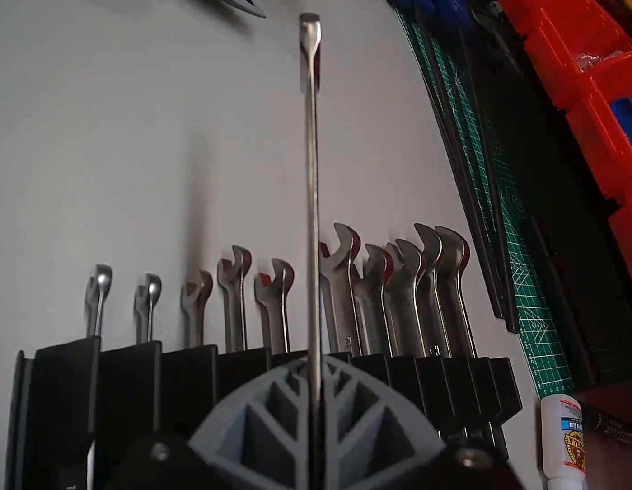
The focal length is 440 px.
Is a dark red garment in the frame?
No.
How far is the case at column 119, row 402 from where the picture was taken? Answer in a sentence. If something is missing from the image, reply "skip".
The range from the camera to the case at column 119, row 402 is 12.8 cm.
